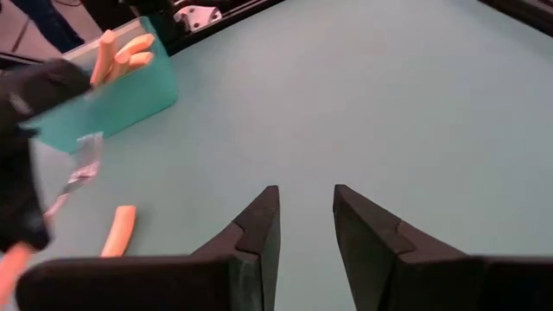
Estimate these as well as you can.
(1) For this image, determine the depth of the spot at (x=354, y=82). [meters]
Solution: 0.300 meters
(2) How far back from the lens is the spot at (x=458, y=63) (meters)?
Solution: 0.278 meters
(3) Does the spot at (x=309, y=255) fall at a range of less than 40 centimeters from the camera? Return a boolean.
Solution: true
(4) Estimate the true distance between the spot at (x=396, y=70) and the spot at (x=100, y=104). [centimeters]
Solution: 33.3 centimeters
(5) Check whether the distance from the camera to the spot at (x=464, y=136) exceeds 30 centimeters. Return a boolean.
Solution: false
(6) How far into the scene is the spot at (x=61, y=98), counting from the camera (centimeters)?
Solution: 13.0 centimeters
